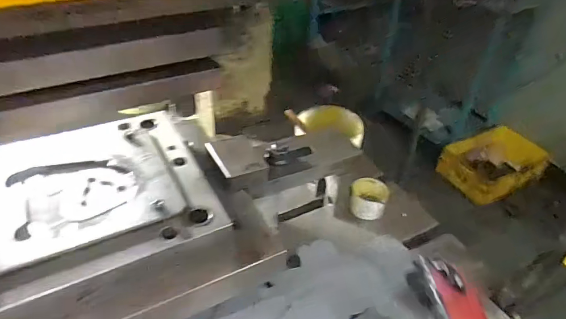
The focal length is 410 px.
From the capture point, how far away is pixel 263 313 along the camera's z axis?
0.561 metres

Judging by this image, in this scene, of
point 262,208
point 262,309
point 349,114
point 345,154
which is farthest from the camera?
point 349,114

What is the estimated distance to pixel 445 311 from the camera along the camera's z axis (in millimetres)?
454

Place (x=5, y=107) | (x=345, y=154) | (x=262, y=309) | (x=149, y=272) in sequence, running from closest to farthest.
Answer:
(x=5, y=107)
(x=149, y=272)
(x=262, y=309)
(x=345, y=154)

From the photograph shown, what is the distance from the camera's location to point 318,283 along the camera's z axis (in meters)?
0.618

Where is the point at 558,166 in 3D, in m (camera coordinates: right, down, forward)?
(1.361, 0.035, 2.007)

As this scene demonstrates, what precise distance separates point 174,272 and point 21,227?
0.585ft

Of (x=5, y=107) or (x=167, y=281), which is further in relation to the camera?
(x=167, y=281)

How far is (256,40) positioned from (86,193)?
1.708 ft

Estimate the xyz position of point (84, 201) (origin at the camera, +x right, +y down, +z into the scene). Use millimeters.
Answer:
(-245, 52, 501)

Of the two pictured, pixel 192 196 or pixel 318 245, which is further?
pixel 318 245

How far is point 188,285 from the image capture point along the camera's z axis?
19.22 inches

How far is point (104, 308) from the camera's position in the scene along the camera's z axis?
0.443 m

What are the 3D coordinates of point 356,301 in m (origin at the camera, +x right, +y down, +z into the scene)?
(0.109, 0.210, 0.605)

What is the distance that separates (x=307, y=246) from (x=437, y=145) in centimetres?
193.5

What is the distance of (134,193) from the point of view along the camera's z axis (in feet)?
1.687

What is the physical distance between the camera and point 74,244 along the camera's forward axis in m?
0.449

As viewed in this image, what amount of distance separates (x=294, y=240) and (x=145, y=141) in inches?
11.18

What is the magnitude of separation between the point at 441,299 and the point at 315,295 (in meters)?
0.196

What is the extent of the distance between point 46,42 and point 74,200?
0.253 meters

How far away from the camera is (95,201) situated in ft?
1.647

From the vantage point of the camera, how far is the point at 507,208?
7.095 feet

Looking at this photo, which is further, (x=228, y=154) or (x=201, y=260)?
(x=228, y=154)
